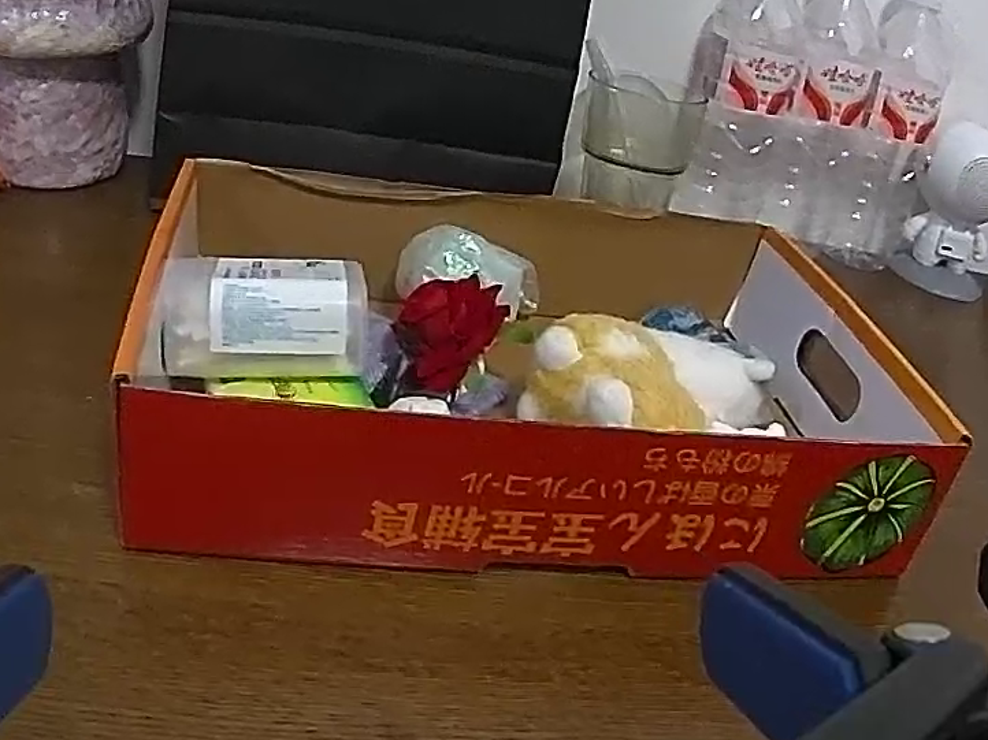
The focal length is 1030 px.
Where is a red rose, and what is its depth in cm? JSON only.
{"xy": [450, 326], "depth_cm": 45.1}
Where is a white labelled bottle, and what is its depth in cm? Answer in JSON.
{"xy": [263, 308], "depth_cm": 41.3}
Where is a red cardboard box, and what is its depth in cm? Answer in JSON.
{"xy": [520, 501], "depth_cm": 35.4}
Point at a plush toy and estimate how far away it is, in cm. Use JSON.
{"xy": [637, 371], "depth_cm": 40.7}
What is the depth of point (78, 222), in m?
0.612
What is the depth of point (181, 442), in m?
0.334
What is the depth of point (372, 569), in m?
0.370
